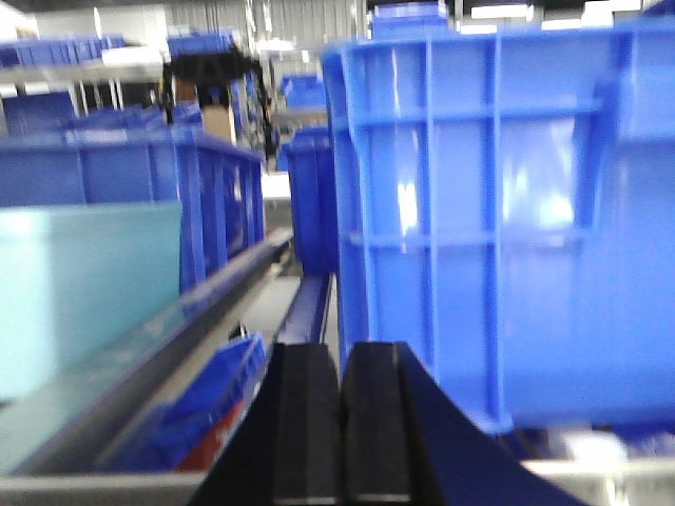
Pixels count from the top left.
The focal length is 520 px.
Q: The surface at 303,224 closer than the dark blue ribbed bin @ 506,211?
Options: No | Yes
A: No
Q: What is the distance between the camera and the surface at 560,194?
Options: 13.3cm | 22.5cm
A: 22.5cm
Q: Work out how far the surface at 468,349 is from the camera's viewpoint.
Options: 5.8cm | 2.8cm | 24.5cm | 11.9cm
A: 24.5cm
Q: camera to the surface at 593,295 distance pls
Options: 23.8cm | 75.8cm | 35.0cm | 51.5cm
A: 23.8cm
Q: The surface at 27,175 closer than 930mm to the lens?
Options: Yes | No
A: Yes
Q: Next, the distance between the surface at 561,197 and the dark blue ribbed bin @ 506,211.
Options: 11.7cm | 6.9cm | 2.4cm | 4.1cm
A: 2.4cm
